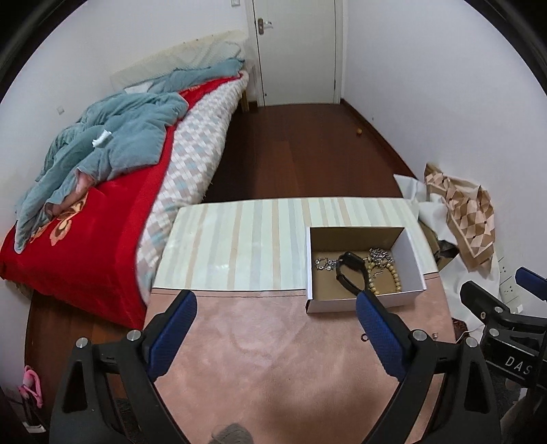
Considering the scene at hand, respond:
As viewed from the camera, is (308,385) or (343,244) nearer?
(308,385)

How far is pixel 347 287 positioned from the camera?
1.065 ft

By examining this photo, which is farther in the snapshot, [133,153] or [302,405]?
[133,153]

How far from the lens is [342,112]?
72.16 inches

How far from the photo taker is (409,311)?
0.952 feet

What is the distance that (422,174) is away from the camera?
38.57 inches

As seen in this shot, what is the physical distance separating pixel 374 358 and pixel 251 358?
0.189 meters

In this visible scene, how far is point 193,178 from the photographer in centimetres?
54.2

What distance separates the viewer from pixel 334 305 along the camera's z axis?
0.275 metres

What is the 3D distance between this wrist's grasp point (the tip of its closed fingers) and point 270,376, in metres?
0.217

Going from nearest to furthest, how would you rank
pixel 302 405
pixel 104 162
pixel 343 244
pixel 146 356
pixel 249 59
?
pixel 146 356 < pixel 302 405 < pixel 343 244 < pixel 104 162 < pixel 249 59

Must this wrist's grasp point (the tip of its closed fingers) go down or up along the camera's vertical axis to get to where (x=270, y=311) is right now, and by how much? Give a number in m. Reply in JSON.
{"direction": "down", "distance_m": 0.092}

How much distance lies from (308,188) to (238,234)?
808 mm

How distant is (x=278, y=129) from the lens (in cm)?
161.4

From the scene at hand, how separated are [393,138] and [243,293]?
147.2 cm

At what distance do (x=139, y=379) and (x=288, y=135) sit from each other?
169.9 cm

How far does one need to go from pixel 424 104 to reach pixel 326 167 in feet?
2.468

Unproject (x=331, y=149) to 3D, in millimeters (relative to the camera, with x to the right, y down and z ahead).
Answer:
(401, -591, 1382)

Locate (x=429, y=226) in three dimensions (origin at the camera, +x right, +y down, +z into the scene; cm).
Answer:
(61.6, -2.3, 67.1)

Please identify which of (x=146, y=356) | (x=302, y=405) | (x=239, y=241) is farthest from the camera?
(x=239, y=241)

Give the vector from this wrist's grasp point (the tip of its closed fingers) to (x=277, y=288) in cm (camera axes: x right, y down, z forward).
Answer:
(0.5, 6.0, 21.2)

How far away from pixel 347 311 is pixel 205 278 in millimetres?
253

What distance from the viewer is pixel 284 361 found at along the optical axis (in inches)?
10.54

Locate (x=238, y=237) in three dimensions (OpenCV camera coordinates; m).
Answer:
(-0.072, 0.011, 0.411)

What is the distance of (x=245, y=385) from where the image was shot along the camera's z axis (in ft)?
0.808

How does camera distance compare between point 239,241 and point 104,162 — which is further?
point 104,162

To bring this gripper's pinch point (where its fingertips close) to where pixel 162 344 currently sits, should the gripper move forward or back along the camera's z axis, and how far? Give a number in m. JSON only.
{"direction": "back", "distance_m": 0.064}
